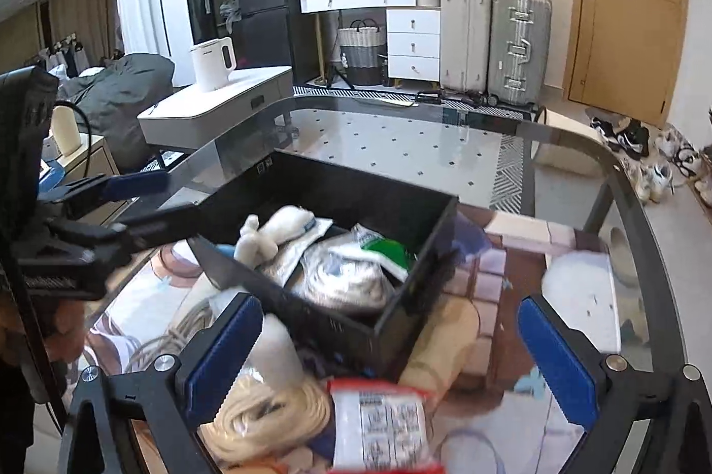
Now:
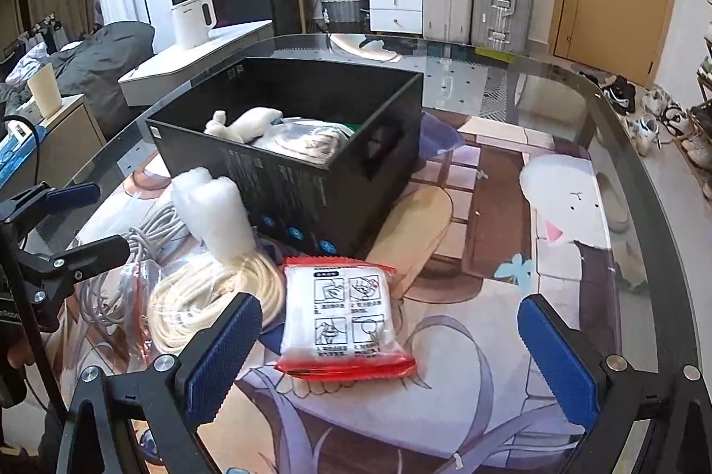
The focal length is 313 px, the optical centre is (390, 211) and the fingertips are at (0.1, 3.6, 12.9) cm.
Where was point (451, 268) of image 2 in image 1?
[476, 383]
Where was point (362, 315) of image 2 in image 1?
[402, 437]
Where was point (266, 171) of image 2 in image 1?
[314, 316]
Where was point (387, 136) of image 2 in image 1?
[426, 270]
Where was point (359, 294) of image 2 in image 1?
[400, 420]
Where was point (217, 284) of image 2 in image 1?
[268, 403]
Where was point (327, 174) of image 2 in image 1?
[377, 336]
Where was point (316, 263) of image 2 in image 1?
[360, 387]
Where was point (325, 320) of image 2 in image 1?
[371, 441]
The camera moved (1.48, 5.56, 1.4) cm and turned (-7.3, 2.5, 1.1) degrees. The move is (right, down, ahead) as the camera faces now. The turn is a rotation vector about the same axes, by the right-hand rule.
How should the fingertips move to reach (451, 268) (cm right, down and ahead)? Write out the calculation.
Match in image 1: (476, 383)
Lens distortion: too large to triangulate
Estimated depth ≈ 17.8 cm
Right of the camera ≈ 3.6 cm
Down from the camera ≈ 3.4 cm
Offset = (right, down, depth) - fingertips = (3.6, 3.4, 17.8) - (0.1, 3.6, 12.9) = (3.5, -0.2, 4.9) cm
Would closing now pinch that exact spot? no
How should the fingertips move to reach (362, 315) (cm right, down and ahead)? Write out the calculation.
Match in image 1: (402, 437)
Lens distortion: too large to triangulate
Estimated depth ≈ 13.2 cm
Right of the camera ≈ -1.3 cm
Down from the camera ≈ 4.6 cm
Offset = (right, down, depth) - fingertips = (-1.3, 4.6, 13.2) - (0.1, 3.6, 12.9) = (-1.4, 1.0, 0.3) cm
Would closing now pinch that exact spot? yes
